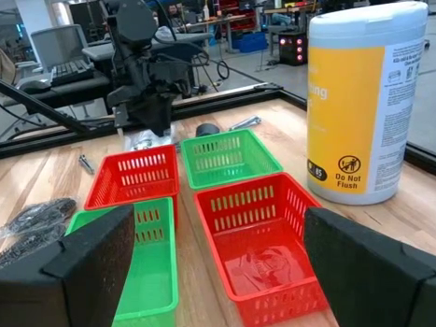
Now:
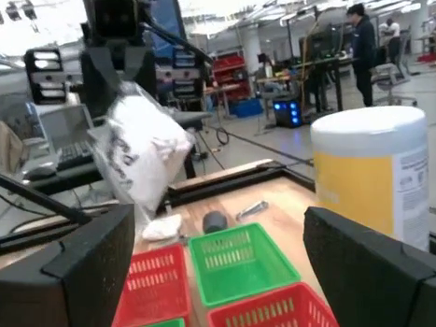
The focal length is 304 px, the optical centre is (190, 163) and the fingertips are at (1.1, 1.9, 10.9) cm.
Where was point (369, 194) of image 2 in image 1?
[357, 88]
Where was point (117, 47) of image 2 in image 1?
out of view
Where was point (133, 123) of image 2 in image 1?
out of view
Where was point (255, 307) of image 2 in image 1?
[238, 191]
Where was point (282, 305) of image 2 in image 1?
[263, 191]
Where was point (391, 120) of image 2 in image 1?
[391, 10]
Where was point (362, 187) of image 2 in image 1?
[351, 80]
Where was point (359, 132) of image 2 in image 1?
[357, 20]
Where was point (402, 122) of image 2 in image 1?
[402, 11]
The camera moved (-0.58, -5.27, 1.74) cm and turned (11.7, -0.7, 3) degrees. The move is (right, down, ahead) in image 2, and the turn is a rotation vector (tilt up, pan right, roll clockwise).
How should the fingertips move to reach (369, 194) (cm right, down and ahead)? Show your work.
Same point in image 1: (357, 88)
Lens distortion: small
Corrected for the turn = (357, 88) rotated by (-11.7, 0.7, -3) degrees = (354, 143)
Disparity in y = 143 - 194 = -51 px
Pixels from centre = 143 - 163 = -20 px
Depth = (focal length * move down - pixels from centre * move ahead) / disparity = (304 * (-5.27) - (-20) * 1.74) / (-51) = (-1602.08 - (-34.8)) / (-51) = -1567.28 / (-51) = 30.7 cm
Right of the camera: about 18.2 cm
Down from the camera: about 3.2 cm
From the fingertips = (right, down, depth) - fingertips = (18.2, 3.2, 30.7) - (1.1, 1.9, 10.9) = (17.1, 1.3, 19.8) cm
Between the fingers? no
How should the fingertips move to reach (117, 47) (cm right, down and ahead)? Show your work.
Same point in image 1: out of view, so can't triangulate
Estimated depth: about 32.1 cm
Right of the camera: about -7.8 cm
Down from the camera: about -12.4 cm
From the fingertips = (right, down, depth) - fingertips = (-7.8, -12.4, 32.1) - (1.1, 1.9, 10.9) = (-8.9, -14.3, 21.2) cm
Between the fingers? no
